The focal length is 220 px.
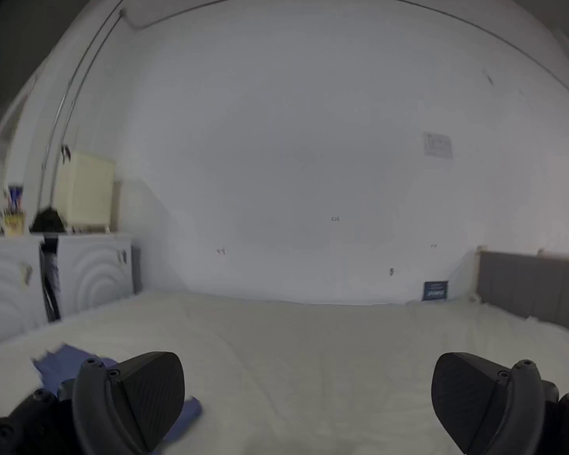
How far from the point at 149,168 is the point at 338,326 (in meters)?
1.53

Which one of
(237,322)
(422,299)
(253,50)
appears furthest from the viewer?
(253,50)

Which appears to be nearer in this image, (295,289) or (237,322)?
(237,322)

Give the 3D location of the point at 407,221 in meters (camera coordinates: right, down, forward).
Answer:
(0.700, -0.044, 1.145)

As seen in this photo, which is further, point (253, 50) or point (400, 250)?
point (253, 50)

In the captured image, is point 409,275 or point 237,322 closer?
point 237,322

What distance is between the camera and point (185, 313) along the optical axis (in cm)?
83.8

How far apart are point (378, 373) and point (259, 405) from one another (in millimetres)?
311

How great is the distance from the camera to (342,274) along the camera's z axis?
1172 mm

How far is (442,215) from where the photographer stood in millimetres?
1116

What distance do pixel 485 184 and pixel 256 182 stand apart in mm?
1513

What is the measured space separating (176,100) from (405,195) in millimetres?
1696

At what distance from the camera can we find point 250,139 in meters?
1.28

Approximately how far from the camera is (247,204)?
1.26 metres

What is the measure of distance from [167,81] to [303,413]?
212.2 centimetres

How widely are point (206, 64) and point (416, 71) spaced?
153.4 cm

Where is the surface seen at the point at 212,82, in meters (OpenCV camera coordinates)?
(-0.526, -1.039, 1.344)

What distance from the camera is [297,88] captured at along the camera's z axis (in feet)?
4.14

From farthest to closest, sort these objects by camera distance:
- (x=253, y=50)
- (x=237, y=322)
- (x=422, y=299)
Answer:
(x=253, y=50) → (x=422, y=299) → (x=237, y=322)

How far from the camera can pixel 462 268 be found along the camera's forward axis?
3.532 ft

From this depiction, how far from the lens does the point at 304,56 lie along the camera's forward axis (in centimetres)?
126.8

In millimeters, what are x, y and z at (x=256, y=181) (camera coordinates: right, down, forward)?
(-160, -267, 1261)

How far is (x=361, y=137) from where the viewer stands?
120.0 centimetres
